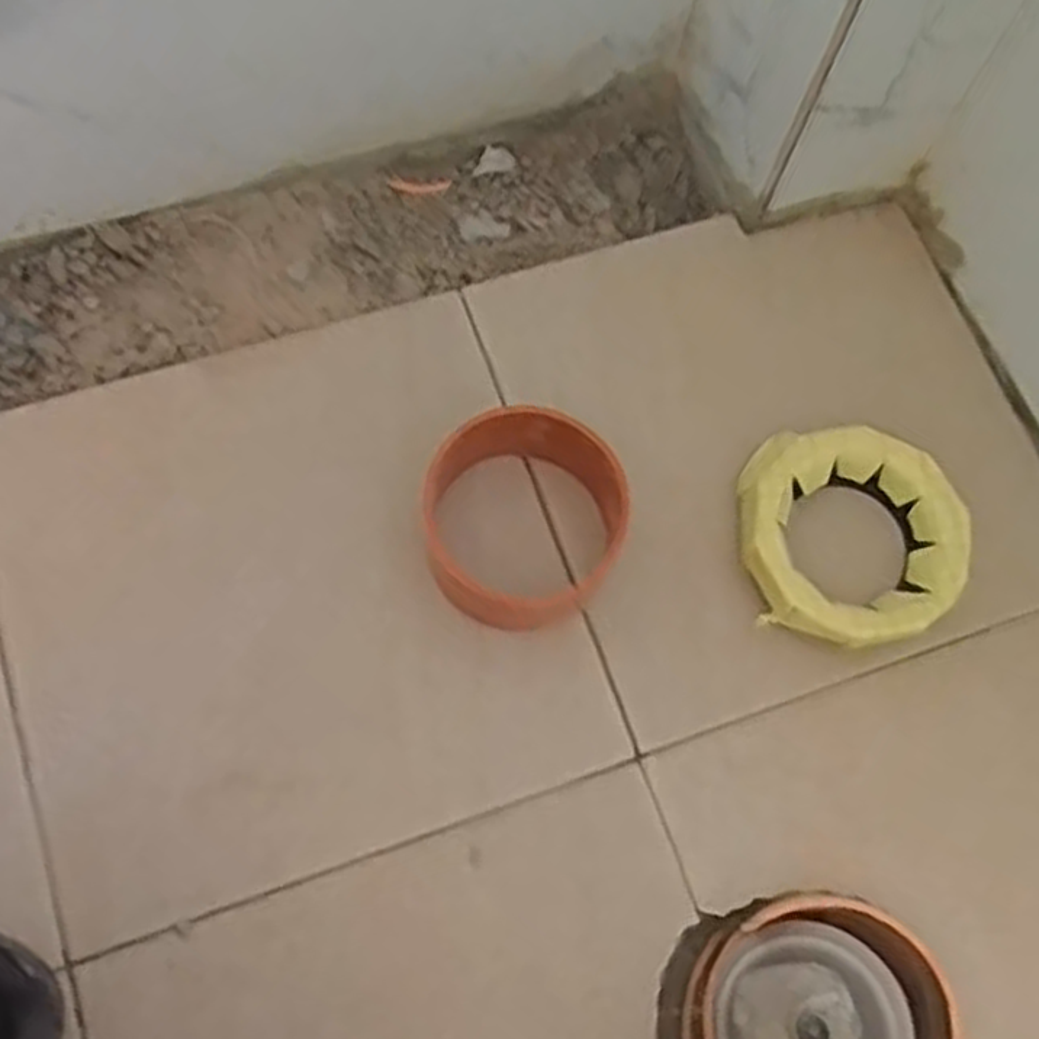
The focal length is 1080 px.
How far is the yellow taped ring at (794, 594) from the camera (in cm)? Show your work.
Edges: (738, 537), (971, 537)
Physical size ~ 12.9 cm
Size in the image = 971 - 738 = 233 px
Depth = focal length * physical size / size in the image = 1080 * 12.9 / 233 = 59.8 cm
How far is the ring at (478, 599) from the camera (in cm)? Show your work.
Edges: (524, 406), (524, 630)
Physical size ~ 11.8 cm
Size in the image = 630 - 406 = 224 px
Depth = focal length * physical size / size in the image = 1080 * 11.8 / 224 = 56.9 cm
